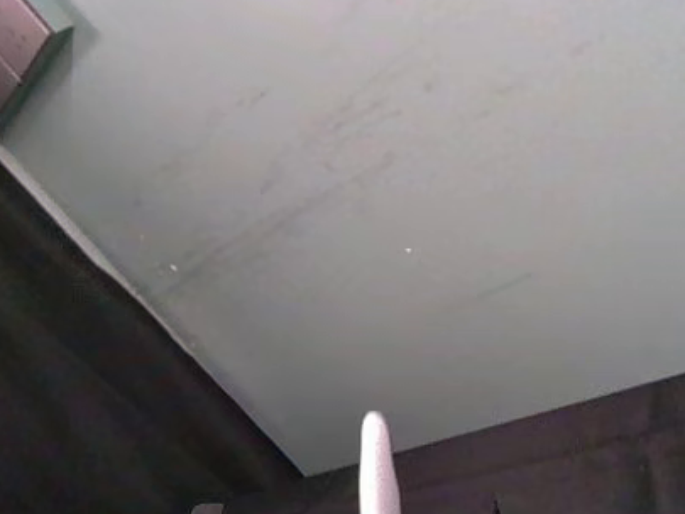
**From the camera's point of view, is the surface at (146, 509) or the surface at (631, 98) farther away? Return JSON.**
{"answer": "surface at (146, 509)"}

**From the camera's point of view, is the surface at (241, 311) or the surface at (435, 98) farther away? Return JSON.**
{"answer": "surface at (241, 311)"}

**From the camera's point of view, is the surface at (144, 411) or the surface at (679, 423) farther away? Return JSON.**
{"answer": "surface at (144, 411)"}

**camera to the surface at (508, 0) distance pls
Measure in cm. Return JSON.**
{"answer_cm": 59.8}

